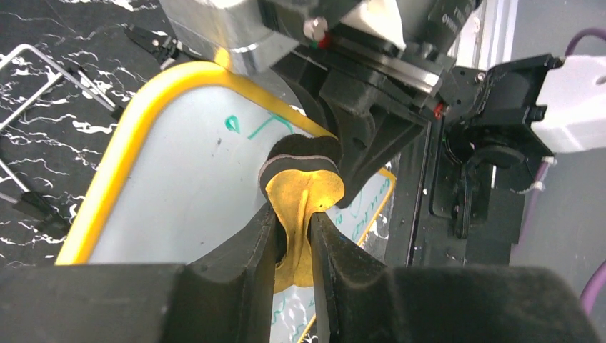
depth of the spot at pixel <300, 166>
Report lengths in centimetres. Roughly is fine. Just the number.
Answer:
13
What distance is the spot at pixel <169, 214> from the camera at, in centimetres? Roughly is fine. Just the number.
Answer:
13
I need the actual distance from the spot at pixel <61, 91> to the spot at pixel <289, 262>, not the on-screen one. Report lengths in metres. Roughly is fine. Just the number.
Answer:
0.43
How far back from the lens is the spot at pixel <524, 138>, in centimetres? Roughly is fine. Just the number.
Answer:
26
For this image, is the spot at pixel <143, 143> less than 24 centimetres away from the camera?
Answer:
yes
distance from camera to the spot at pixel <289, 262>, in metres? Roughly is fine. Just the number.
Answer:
0.14
